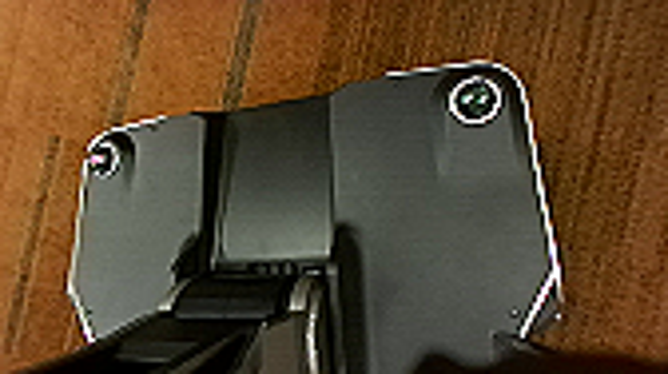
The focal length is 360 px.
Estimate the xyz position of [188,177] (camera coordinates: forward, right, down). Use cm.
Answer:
(51.5, -20.6, -1.4)

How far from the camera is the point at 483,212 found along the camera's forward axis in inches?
15.55

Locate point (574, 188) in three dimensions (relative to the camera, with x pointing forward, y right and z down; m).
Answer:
(0.597, 0.402, 0.004)

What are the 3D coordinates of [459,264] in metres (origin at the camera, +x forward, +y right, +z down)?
(0.396, 0.139, 0.086)

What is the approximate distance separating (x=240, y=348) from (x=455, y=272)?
0.796ft

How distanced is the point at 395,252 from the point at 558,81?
45.8 cm

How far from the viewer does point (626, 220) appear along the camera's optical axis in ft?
1.899

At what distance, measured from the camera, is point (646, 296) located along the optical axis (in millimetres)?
568

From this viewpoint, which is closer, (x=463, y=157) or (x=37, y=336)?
(x=463, y=157)

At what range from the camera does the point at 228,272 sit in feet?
1.553

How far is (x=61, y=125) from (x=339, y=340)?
0.954 meters

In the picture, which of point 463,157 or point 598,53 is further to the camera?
point 598,53

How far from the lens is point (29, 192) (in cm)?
94.7

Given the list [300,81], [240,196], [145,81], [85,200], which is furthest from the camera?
[145,81]

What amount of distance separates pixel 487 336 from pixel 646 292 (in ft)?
1.244

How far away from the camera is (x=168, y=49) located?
0.858 metres

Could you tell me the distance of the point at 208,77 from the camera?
843 mm

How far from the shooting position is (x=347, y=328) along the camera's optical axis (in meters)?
0.410

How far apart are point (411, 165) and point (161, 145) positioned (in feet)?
1.195

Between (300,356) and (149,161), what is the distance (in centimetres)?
36.5

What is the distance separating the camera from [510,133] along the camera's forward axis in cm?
39.9

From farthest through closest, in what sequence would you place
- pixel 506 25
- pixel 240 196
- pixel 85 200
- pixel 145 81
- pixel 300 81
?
pixel 145 81 → pixel 300 81 → pixel 506 25 → pixel 85 200 → pixel 240 196

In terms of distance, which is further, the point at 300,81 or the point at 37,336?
the point at 37,336
